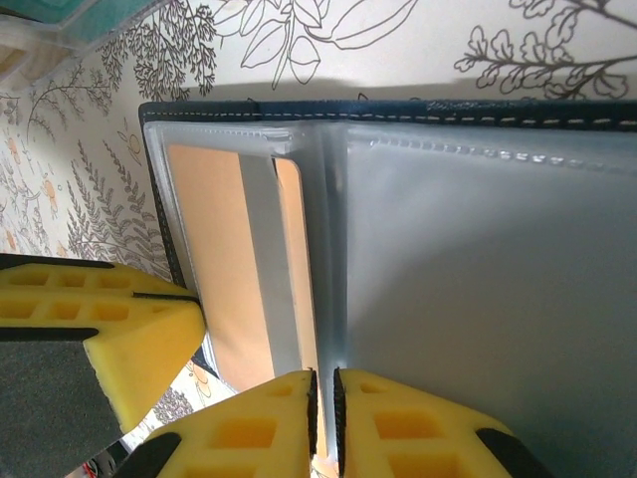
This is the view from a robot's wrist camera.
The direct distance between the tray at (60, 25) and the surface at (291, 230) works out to 0.12 meters.
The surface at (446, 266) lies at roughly 0.07 meters from the camera.
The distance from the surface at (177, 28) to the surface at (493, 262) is 0.11 meters.
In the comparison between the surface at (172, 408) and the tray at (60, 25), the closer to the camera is the tray at (60, 25).
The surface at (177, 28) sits 0.11 meters from the camera.
